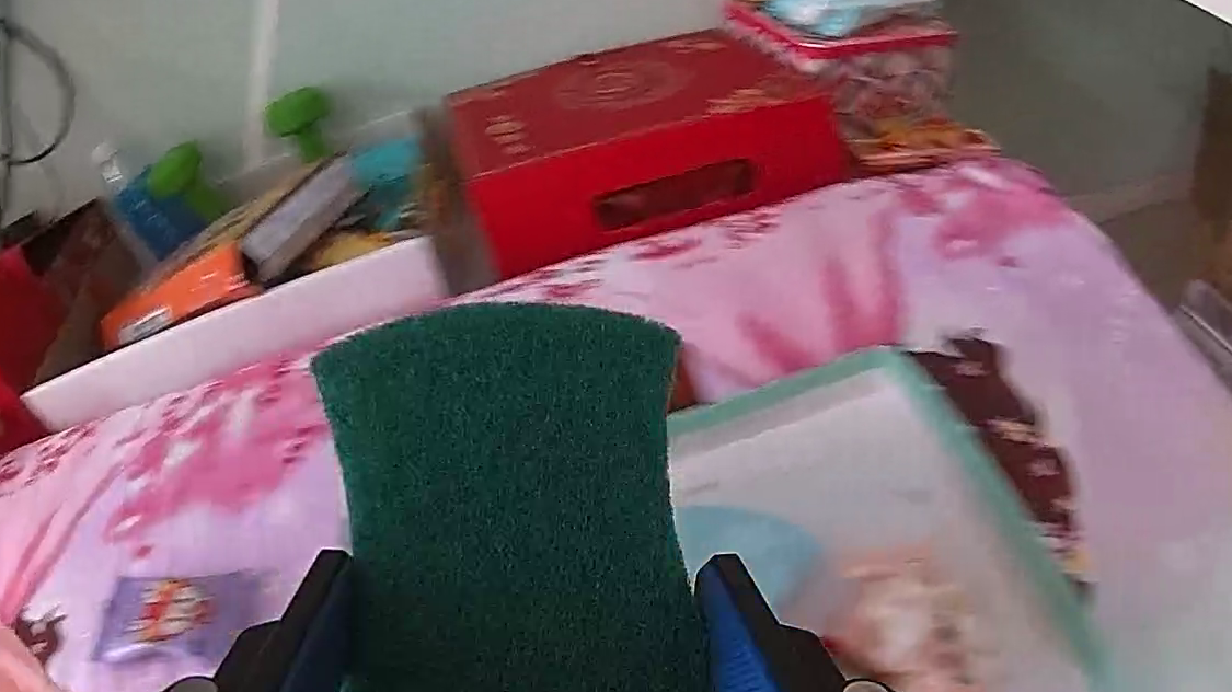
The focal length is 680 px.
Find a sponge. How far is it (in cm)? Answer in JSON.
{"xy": [530, 648], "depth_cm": 10.2}
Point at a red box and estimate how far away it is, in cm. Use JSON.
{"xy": [621, 145], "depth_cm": 51.4}
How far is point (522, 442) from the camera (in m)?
0.116
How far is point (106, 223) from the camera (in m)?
0.703
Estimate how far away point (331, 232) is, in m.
0.571
